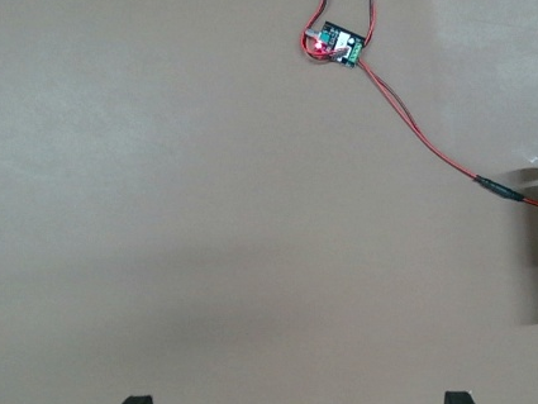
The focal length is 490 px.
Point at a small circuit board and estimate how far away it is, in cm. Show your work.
Pixel: (336, 37)
Endpoints: (319, 35), (359, 53)
Size in pixels = sqrt((359 - 319)^2 + (53 - 35)^2) = 44 px
Physical size ≈ 4.7 cm
Distance = focal length * physical size / size in pixels = 490 * 4.7 / 44 = 52.3 cm
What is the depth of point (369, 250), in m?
0.588
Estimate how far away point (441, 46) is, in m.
0.547
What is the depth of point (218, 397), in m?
0.628
